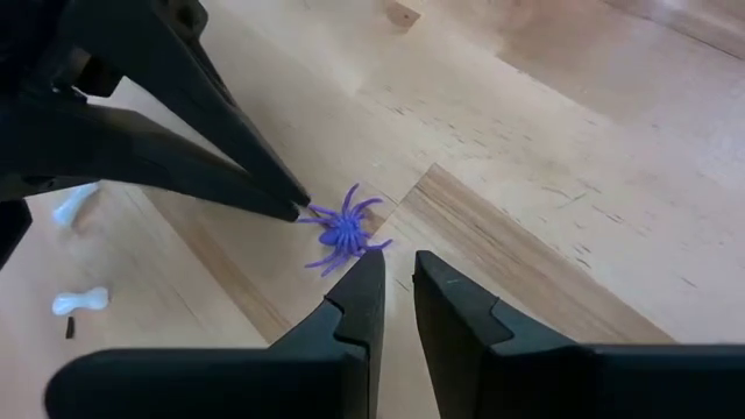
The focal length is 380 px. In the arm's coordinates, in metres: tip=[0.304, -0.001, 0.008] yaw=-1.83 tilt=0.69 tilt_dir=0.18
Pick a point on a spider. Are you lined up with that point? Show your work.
Spider: pixel (345, 236)
Where the gripper would land if lowered straight down: (418, 276)
Gap right in the image ~ -0.025 m
Gap up in the image ~ 0.014 m
Image right, in the arm's axes = (cos(yaw), sin(yaw)) = (cos(-1.83), sin(-1.83)) = (-0.256, -0.967)
Image up, in the arm's axes = (-sin(yaw), cos(yaw)) = (0.967, -0.256)
Move = gap right * image right + gap up * image up = -0.025 * (-0.256, -0.967) + 0.014 * (0.967, -0.256) = (0.020, 0.021) m
New position = tip + move = (0.304, -0.001) + (0.020, 0.021) = (0.324, 0.020) m
Distance to move = sqrt(0.020**2 + 0.021**2) = 0.029 m
Lined up (within 0.02 m)? 0.029 >= 0.02, so no
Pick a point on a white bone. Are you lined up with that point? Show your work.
White bone: pixel (91, 300)
Where the gripper would land if lowered straight down: (418, 276)
Gap right in the image ~ -0.137 m
Gap up in the image ~ -0.009 m
Image right, in the arm's axes = (cos(yaw), sin(yaw)) = (cos(-1.83), sin(-1.83)) = (-0.256, -0.967)
Image up, in the arm's axes = (-sin(yaw), cos(yaw)) = (0.967, -0.256)
Move = gap right * image right + gap up * image up = -0.137 * (-0.256, -0.967) + (-0.009) * (0.967, -0.256) = (0.026, 0.135) m
New position = tip + move = (0.304, -0.001) + (0.026, 0.135) = (0.330, 0.134) m
Distance to move = sqrt(0.026**2 + 0.135**2) = 0.137 m
Lined up (within 0.02 m)? 0.137 >= 0.02, so no
